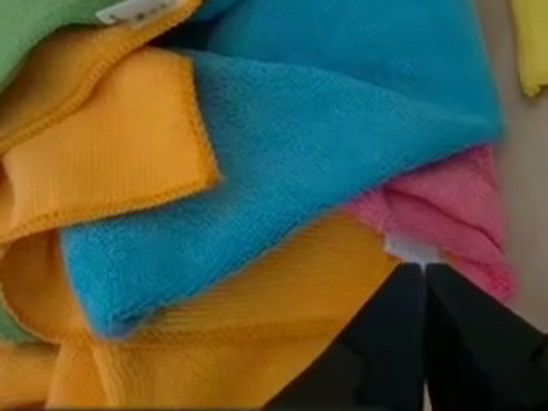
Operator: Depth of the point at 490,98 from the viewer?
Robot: 21.3 cm
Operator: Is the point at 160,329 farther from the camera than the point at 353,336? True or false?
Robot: true
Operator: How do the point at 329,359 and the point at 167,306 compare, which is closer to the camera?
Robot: the point at 329,359
